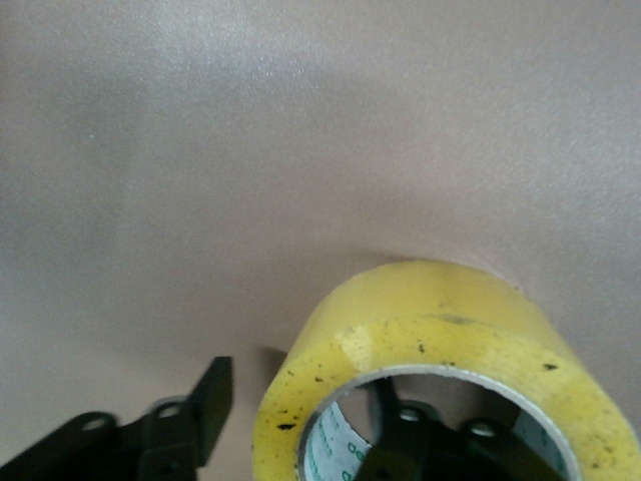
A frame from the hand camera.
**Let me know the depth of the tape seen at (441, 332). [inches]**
approx. 3.5 in

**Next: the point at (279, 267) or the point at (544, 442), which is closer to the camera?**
the point at (544, 442)

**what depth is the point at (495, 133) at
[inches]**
approx. 4.9 in

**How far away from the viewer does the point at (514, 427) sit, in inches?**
approx. 5.6 in

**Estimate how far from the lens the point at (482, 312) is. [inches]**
approx. 3.7 in

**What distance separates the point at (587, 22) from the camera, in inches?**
approx. 4.4 in

